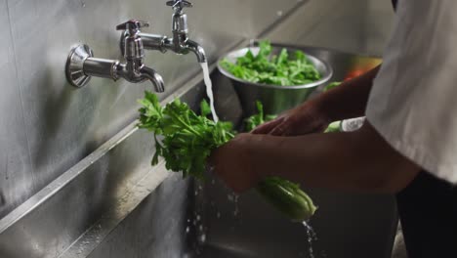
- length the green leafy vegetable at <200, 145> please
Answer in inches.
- 14.9 inches.
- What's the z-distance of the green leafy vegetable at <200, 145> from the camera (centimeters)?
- 161.9 centimeters.
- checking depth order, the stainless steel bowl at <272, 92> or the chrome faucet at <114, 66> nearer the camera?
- The chrome faucet.
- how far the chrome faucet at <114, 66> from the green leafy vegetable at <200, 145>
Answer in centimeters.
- 20.8 centimeters.
